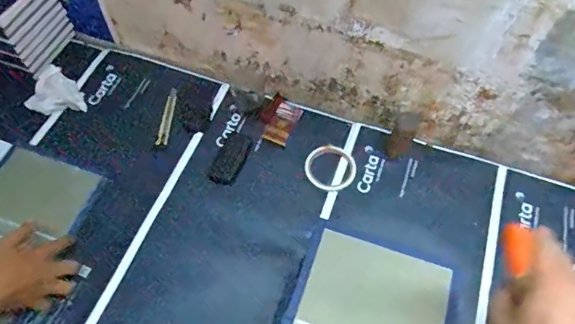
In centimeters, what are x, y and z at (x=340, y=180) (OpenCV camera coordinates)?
(10.2, 3.5, 82.5)

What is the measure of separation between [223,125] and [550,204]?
2.143 ft

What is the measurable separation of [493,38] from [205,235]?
0.576m

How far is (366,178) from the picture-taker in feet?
2.723

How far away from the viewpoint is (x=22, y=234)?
2.214 feet

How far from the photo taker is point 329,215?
796 millimetres

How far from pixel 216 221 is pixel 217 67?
13.12 inches

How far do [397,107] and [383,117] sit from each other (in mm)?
46

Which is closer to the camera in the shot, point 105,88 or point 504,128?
point 504,128

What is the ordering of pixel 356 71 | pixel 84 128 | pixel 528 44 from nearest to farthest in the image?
pixel 528 44 → pixel 356 71 → pixel 84 128

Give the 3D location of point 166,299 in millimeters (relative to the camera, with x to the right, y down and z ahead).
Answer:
(-204, 232, 728)

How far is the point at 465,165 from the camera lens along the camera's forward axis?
2.803 feet

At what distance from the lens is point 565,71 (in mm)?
644

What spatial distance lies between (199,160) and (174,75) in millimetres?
222

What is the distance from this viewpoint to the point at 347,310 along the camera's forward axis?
0.545 meters

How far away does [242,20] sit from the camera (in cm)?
82.5

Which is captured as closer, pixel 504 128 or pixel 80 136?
pixel 504 128

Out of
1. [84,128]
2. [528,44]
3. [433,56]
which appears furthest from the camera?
[84,128]

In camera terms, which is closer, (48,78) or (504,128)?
(504,128)

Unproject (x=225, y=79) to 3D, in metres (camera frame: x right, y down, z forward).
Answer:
(-0.135, -0.179, 0.935)

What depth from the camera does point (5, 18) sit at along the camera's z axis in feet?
2.756

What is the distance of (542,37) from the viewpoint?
0.618 m

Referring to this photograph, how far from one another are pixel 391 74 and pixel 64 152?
666 mm
